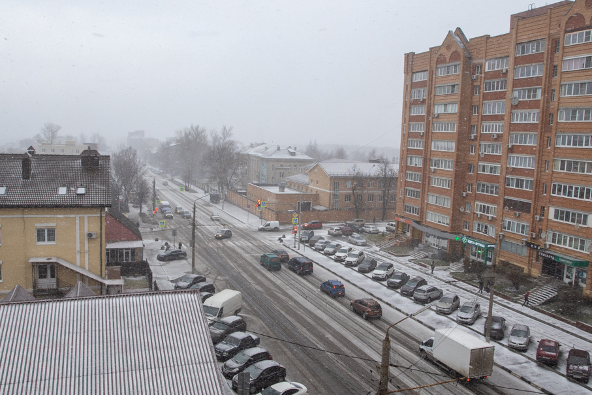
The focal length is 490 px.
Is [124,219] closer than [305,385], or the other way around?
[305,385]

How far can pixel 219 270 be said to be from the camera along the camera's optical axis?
42141 millimetres

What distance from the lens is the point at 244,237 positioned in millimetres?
57336

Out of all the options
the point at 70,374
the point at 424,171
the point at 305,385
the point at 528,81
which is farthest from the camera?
the point at 424,171

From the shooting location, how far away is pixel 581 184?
3526 cm

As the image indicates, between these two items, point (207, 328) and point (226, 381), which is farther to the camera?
point (226, 381)

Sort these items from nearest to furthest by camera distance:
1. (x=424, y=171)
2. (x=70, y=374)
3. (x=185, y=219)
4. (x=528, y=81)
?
(x=70, y=374), (x=528, y=81), (x=424, y=171), (x=185, y=219)

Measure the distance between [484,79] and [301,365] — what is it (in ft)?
106

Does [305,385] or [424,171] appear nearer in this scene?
[305,385]

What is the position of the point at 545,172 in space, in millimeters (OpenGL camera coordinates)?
(19731, 1941, -38452)

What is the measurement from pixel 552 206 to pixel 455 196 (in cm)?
1015

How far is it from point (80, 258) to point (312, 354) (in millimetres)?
15859

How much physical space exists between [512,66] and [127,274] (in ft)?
122

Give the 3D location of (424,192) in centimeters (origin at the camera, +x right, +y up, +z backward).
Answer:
(1345, 46, -5092)

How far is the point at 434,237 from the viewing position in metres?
49.6

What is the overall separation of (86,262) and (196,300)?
17.5 m

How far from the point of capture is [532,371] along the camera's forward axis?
82.7ft

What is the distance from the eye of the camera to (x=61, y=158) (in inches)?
1296

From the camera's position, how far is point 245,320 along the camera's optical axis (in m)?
30.2

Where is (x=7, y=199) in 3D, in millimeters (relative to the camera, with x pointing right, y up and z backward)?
(-17375, -131, -29205)

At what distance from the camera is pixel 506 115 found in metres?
41.9

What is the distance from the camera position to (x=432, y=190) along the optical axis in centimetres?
4999

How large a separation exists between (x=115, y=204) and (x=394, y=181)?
38.6m
